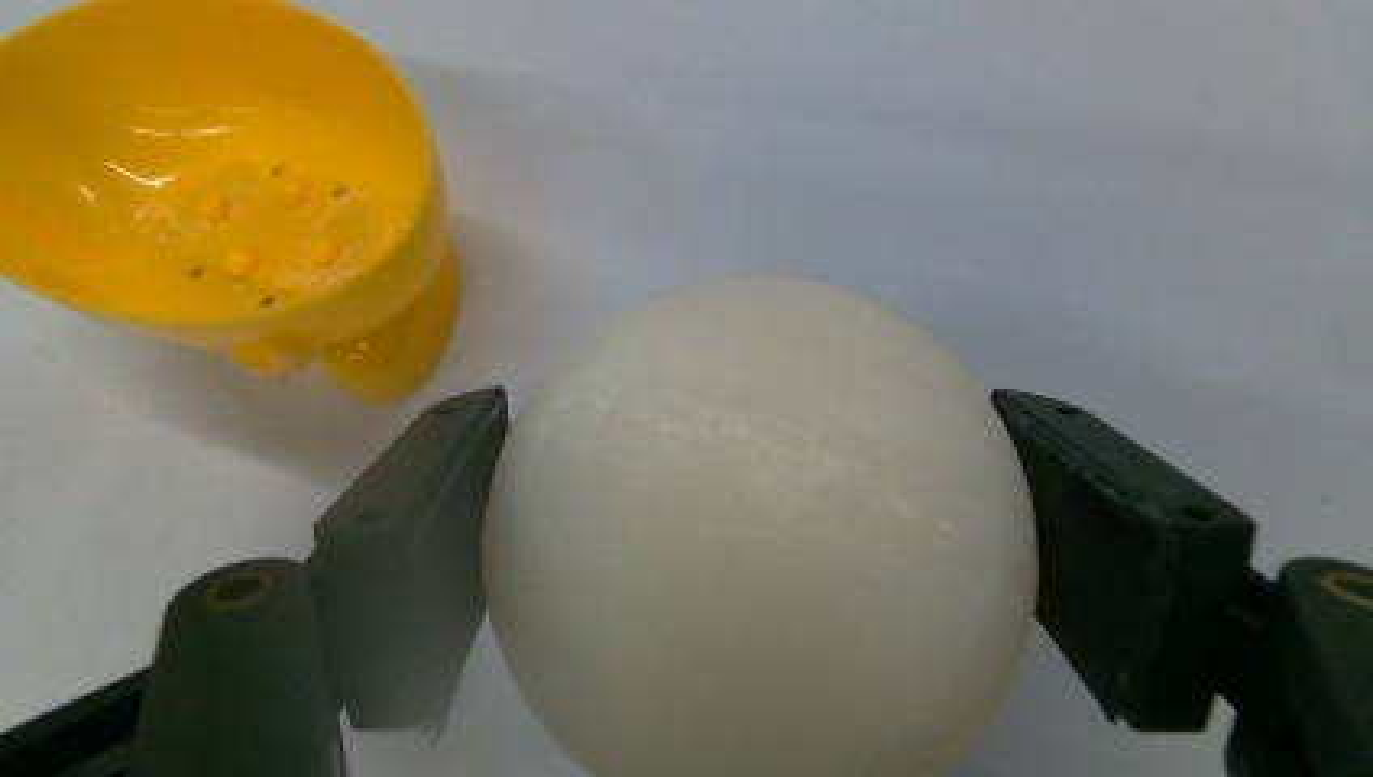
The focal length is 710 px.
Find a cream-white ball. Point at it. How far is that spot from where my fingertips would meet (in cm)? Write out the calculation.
Where the fingertips would meet: at (741, 429), depth: about 11.2 cm
Cream-white ball: at (765, 574), depth: about 6.7 cm
Forward = object depth - fingertip depth = 6.7 - 11.2 = -4.5 cm
Right of the fingertips: about -0.1 cm
Down from the fingertips: about 1.1 cm
Straight-line distance = sqrt(forward^2 + right^2 + down^2) = sqrt((-4.5)^2 + (-0.1)^2 + 1.1^2) = 4.6 cm
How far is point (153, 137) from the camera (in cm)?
17.2
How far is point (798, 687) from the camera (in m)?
0.07
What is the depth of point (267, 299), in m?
0.16
